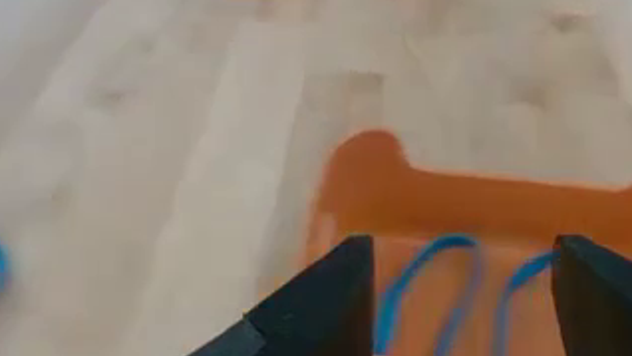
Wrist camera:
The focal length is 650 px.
(1) What depth does the camera see the spot at pixel <354, 146> at?
A: 53.5 cm B: 24.9 cm C: 78.4 cm D: 36.5 cm
Solution: B
(2) Which has the larger depth value, the spot at pixel <581, 78> or the spot at pixel <167, 281>?
A: the spot at pixel <167, 281> B: the spot at pixel <581, 78>
Solution: B
(3) What's the camera depth reading for the spot at pixel <422, 211>?
A: 71.6 cm B: 44.4 cm C: 27.5 cm
Solution: C
(4) Next, the distance between the spot at pixel <581, 78> and the spot at pixel <493, 215>.
A: 6.7 cm B: 32.2 cm C: 14.7 cm
Solution: C
(5) farther from camera: the spot at pixel <215, 355> than the spot at pixel <48, 231>?
A: No B: Yes
Solution: A
(6) Say whether the spot at pixel <493, 215> is located less than 20 cm from the camera that shot this.
A: Yes B: No
Solution: B
(7) Please compute the straight-line distance between the spot at pixel <354, 146> and the spot at pixel <167, 281>.
A: 9.9 cm B: 6.6 cm C: 22.5 cm D: 14.9 cm
Solution: A
